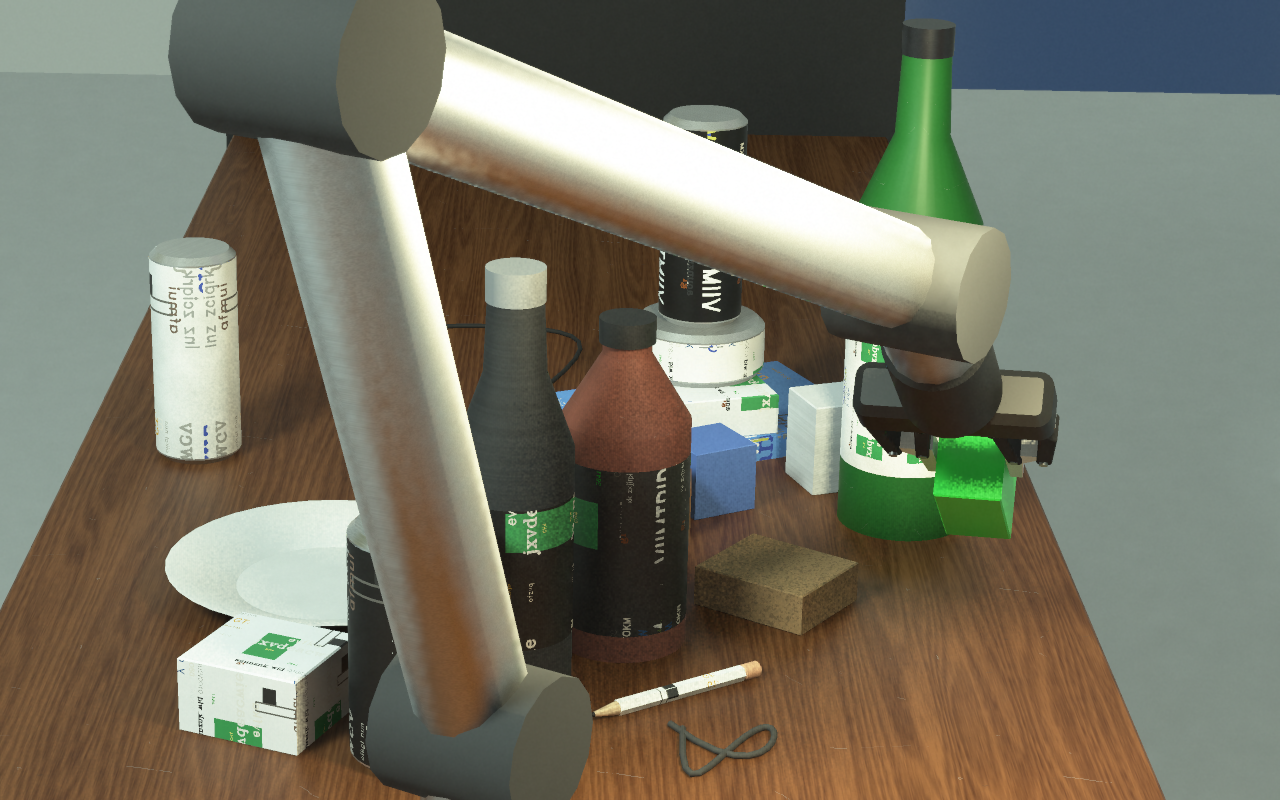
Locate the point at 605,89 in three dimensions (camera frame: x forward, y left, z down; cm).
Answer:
(249.9, 3.2, -28.5)

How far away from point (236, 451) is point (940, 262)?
2.303ft

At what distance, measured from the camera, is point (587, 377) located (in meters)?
1.416

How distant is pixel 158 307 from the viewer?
1.665 metres

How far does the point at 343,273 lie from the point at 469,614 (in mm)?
149

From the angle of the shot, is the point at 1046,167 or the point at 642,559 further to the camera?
the point at 1046,167

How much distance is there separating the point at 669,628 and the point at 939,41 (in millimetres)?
367

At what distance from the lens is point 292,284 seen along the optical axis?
2.051 meters

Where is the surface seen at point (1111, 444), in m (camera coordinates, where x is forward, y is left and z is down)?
(3.956, -0.686, 0.065)

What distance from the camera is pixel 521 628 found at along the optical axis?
1351 millimetres

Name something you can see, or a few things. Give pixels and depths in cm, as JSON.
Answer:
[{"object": "box", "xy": [776, 584], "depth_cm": 148.1}]

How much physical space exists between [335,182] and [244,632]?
0.571 m

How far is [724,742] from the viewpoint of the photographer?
1.354m

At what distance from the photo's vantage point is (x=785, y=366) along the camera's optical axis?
72.78 inches

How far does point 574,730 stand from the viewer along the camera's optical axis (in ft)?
3.299

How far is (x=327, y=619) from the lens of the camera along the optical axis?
57.96 inches

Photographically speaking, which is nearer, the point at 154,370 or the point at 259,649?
the point at 259,649

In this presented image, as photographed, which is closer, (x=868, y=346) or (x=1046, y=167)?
(x=868, y=346)
